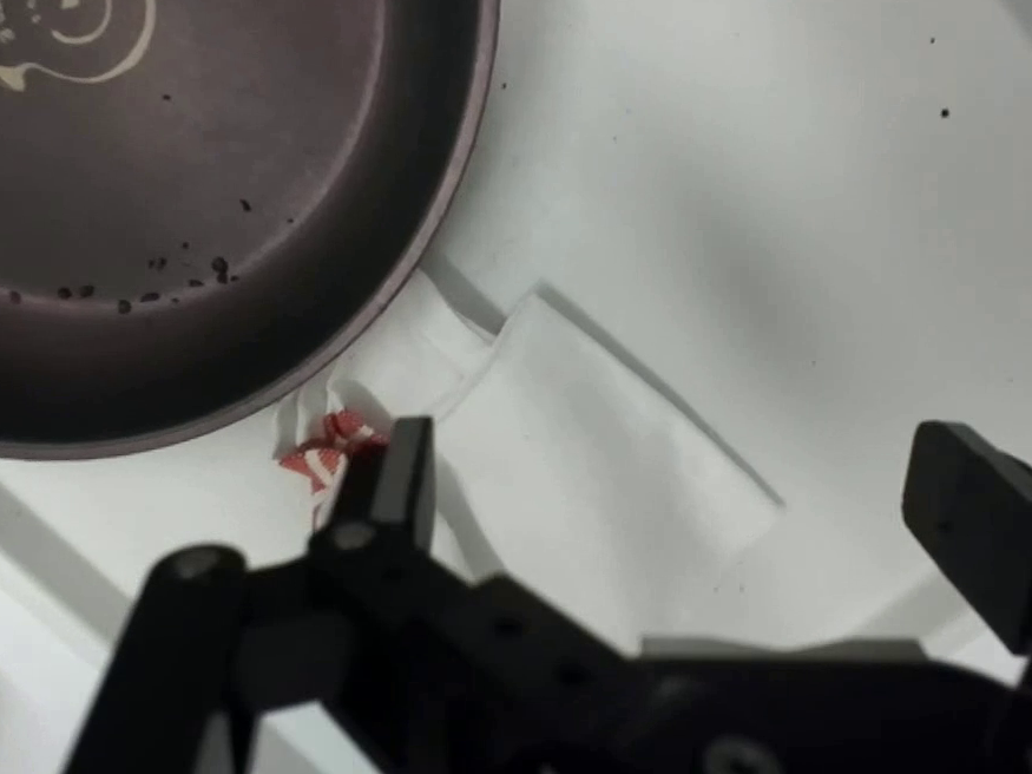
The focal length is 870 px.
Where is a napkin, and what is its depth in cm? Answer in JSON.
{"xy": [598, 446], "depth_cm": 35.2}
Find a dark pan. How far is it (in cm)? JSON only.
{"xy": [103, 163], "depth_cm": 32.6}
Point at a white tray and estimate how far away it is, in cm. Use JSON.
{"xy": [869, 163], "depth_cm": 32.3}
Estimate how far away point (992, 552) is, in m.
0.134
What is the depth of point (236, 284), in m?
0.336
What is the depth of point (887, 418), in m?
0.350
